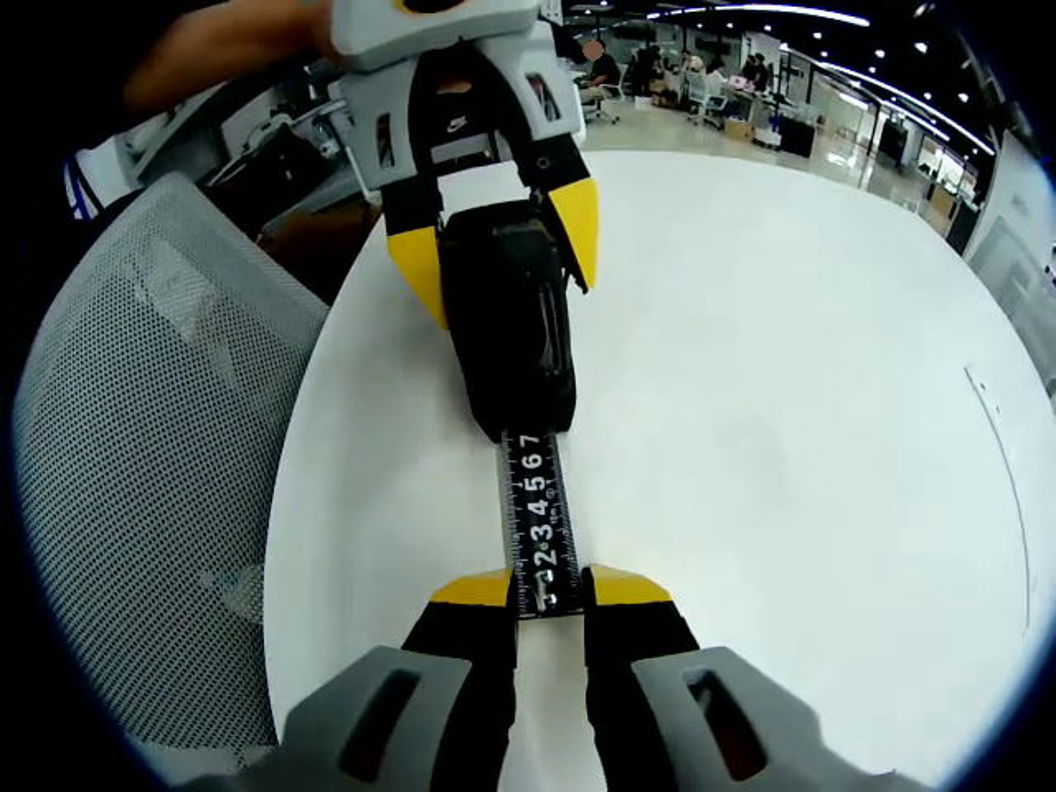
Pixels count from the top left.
[INFO] the tape measure grasp width: 2.4 cm.
[INFO] the tape measure depth (from camera): 12.2 cm.
